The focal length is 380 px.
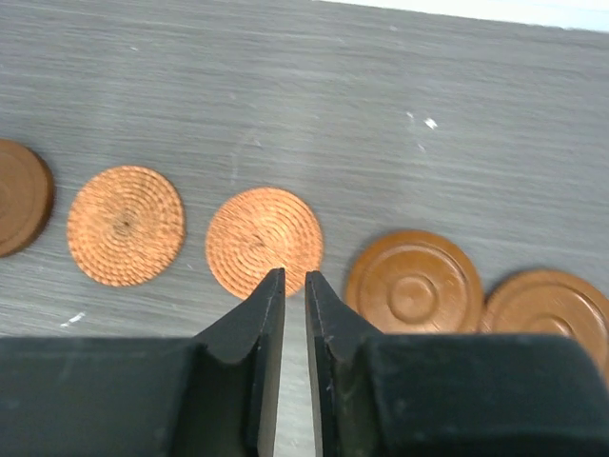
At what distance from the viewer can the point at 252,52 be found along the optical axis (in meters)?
0.343

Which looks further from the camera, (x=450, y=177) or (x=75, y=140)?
(x=75, y=140)

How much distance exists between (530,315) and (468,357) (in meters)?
0.313

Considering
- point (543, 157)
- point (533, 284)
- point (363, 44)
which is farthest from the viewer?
point (363, 44)

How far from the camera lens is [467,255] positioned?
12.14 inches

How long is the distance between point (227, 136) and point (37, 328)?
0.237 meters

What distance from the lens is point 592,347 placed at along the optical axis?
286 millimetres

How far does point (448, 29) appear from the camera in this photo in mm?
335

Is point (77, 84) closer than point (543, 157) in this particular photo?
No

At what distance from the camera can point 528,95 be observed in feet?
1.057

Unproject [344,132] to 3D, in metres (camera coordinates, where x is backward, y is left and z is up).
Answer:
(-0.328, -0.040, 0.088)

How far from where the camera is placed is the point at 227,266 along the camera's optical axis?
31.5cm

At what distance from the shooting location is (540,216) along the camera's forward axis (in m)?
0.308

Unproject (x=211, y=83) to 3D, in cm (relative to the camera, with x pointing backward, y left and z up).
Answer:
(-34.2, 8.0, 13.7)

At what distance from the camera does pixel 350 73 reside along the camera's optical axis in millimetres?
334

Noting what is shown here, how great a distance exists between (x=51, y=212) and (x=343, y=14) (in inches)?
12.67

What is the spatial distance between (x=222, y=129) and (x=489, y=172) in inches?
9.28

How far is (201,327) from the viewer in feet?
1.031

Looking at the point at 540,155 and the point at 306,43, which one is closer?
the point at 540,155

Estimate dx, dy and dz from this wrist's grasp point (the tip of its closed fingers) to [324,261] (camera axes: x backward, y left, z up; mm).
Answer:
(-165, -23, -6)

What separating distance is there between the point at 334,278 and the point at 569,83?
0.266 meters

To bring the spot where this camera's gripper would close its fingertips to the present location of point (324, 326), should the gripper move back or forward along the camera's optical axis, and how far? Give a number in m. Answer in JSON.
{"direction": "back", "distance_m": 0.062}

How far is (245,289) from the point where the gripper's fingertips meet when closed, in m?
0.170

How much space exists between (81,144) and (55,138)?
0.087 feet

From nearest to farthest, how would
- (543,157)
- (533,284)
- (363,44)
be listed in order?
1. (533,284)
2. (543,157)
3. (363,44)

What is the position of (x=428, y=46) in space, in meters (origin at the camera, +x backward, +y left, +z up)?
(-0.334, -0.116, 0.168)

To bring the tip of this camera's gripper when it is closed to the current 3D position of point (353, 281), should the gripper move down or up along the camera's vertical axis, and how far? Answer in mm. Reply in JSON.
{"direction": "down", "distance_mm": 21}
